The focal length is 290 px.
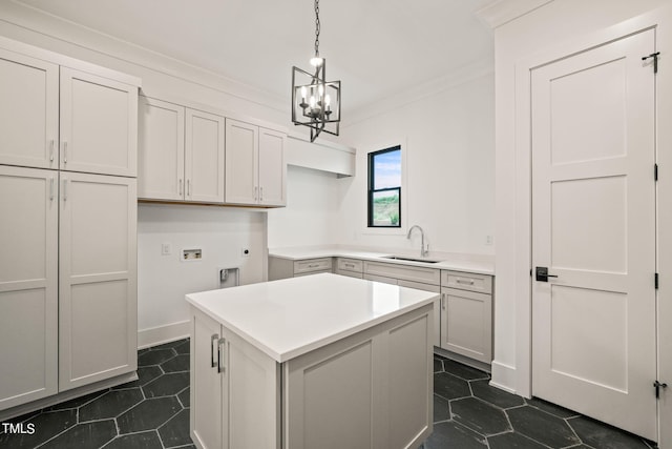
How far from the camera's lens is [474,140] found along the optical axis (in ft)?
10.6

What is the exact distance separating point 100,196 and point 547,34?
3.55m

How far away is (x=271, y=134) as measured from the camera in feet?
11.4

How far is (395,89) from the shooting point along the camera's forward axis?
12.5 ft

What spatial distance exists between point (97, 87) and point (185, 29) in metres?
0.94

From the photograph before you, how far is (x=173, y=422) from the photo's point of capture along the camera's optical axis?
1.91 metres

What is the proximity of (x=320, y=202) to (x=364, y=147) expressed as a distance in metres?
1.08

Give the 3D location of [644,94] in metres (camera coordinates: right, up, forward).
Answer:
(1.85, 0.78, 1.76)

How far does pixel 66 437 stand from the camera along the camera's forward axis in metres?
1.76

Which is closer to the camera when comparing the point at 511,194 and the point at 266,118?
the point at 511,194

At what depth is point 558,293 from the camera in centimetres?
209

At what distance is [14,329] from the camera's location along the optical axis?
1.93 metres

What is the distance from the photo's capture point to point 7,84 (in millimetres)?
1895

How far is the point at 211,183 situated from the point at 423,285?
241 centimetres

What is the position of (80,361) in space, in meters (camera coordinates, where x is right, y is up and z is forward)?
(-1.89, -1.01, 2.16)

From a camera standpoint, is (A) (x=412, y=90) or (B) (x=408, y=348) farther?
(A) (x=412, y=90)

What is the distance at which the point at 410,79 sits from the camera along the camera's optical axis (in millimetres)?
3523

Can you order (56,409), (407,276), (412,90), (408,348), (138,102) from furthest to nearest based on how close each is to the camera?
(412,90) > (407,276) > (138,102) > (56,409) > (408,348)

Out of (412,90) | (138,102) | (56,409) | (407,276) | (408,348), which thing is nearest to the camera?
(408,348)

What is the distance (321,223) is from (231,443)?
11.7ft

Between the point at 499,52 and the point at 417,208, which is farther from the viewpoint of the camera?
the point at 417,208

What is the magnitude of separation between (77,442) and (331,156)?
3.71 metres

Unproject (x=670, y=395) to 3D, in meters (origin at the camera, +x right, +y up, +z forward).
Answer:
(1.91, -0.98, 1.68)
